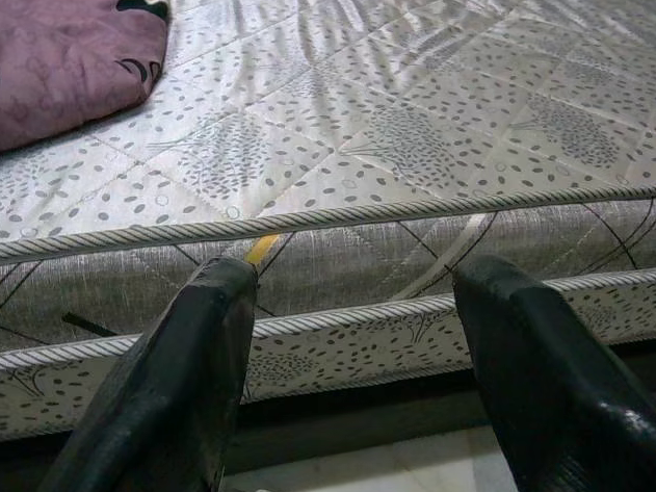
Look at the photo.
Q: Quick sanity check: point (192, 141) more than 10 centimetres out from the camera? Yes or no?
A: yes
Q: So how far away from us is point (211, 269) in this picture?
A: 8.5 centimetres or so.
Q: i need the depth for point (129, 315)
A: About 27.4 centimetres from the camera.
